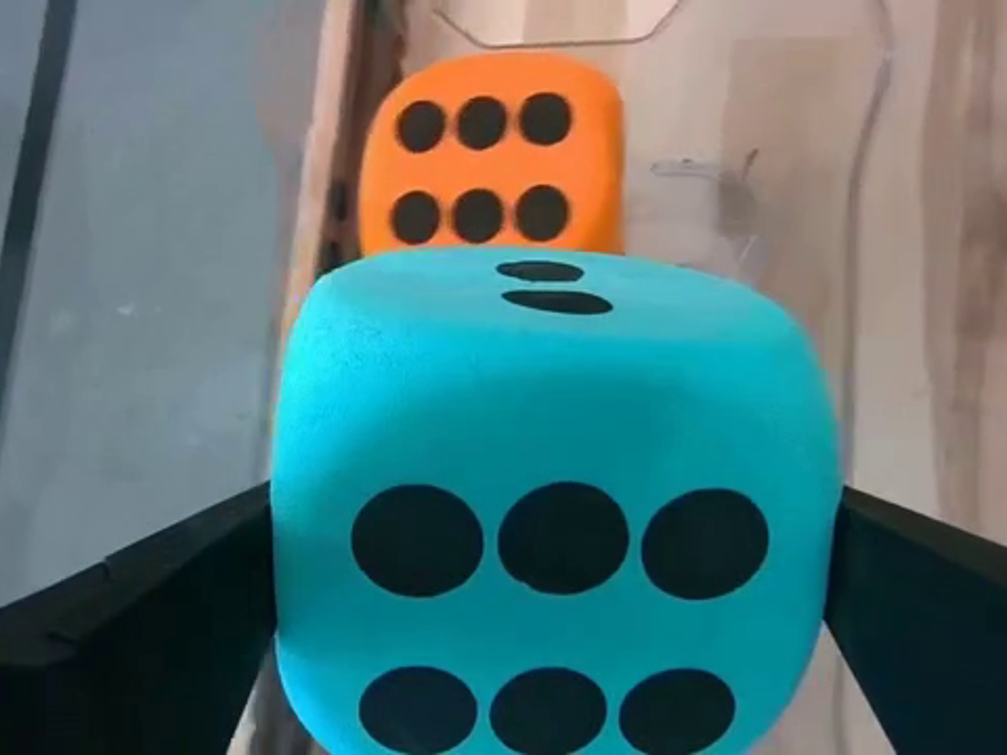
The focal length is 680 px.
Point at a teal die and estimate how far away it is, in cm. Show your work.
Pixel: (559, 479)
Opposite edges: (273, 501), (838, 501)
Apparent size = 838 - 273 = 565 px
Actual size ≈ 7.3 cm
Distance = focal length × actual size / apparent size = 680 × 7.3 / 565 = 8.8 cm
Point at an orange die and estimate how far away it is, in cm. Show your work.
Pixel: (494, 143)
Opposite edges: (363, 153), (621, 151)
Apparent size = √((621 - 363)² + (153 - 151)²) = 258 px
Actual size ≈ 7.9 cm
Distance = focal length × actual size / apparent size = 680 × 7.9 / 258 = 20.8 cm
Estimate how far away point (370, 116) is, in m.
0.294
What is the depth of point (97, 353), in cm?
129.9
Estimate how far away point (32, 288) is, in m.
1.353
